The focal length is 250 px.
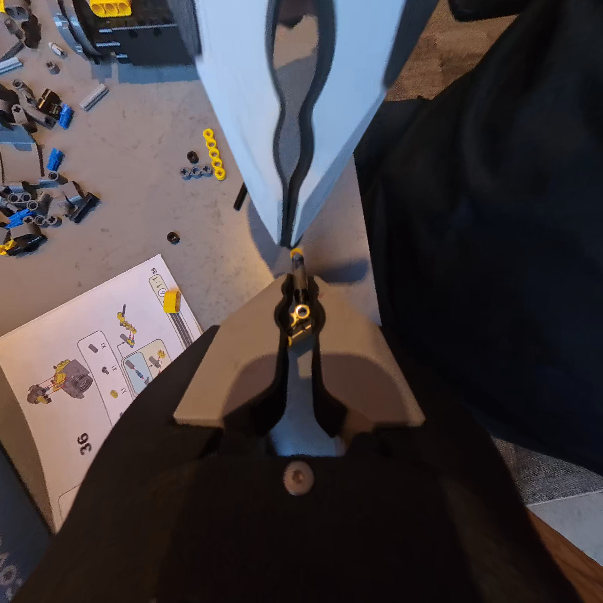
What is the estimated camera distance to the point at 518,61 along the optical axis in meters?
0.135

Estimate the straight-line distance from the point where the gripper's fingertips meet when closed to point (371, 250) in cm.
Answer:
8.4

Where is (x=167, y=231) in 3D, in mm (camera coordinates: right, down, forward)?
(-99, -52, 187)

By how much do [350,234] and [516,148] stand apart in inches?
3.92

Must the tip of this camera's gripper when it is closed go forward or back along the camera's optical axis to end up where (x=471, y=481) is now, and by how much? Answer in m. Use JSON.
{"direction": "back", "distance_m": 0.099}

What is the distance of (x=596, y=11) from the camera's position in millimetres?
107

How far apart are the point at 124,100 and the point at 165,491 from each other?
0.864ft

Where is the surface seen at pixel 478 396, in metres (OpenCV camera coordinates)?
(0.130, 0.070, 0.186)

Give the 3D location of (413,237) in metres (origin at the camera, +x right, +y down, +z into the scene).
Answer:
(0.080, -0.046, 0.180)

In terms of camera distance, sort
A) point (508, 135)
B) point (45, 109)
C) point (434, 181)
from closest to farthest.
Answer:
point (508, 135)
point (434, 181)
point (45, 109)

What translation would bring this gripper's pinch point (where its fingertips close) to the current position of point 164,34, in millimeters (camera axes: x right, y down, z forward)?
(-92, -165, 18)

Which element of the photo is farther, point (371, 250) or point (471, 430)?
point (371, 250)

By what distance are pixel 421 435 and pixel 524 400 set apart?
0.141 metres

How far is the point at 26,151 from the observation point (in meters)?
0.183

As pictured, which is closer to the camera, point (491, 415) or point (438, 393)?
point (438, 393)

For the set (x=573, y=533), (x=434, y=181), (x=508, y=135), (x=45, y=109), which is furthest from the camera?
(x=573, y=533)

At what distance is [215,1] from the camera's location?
6.7 cm

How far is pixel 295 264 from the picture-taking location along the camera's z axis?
0.454 ft

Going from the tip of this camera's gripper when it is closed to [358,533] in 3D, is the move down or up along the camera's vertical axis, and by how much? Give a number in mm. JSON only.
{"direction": "down", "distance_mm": 54}

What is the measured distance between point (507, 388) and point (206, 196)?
0.794 feet

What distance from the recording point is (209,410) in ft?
0.218

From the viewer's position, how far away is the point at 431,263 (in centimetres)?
17.1

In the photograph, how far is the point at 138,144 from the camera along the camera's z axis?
0.628 feet

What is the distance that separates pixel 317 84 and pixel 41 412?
0.813 ft

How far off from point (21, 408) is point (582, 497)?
1447mm

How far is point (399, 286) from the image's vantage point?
0.658 feet

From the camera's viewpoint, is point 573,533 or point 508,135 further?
point 573,533
